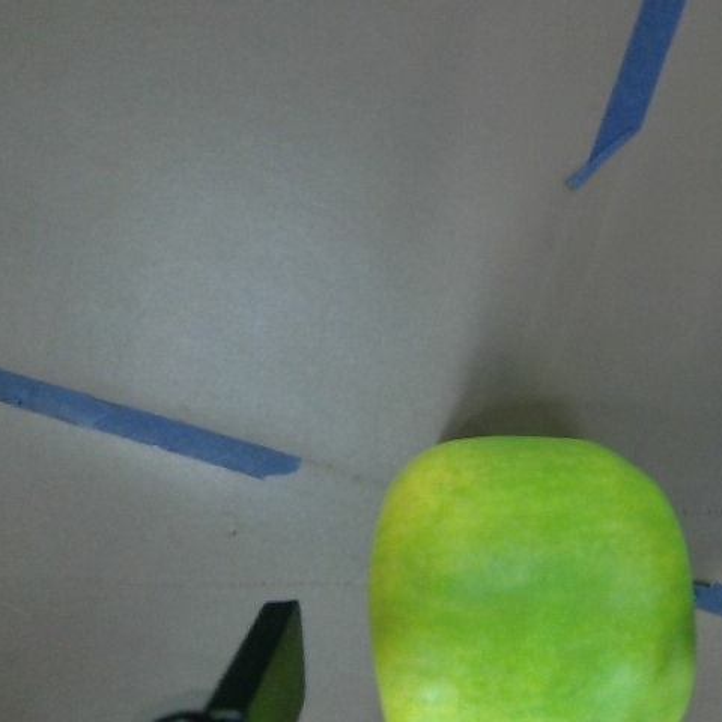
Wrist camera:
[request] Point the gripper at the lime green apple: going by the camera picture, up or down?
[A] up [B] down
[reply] A
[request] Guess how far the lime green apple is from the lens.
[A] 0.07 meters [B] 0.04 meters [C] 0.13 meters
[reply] C
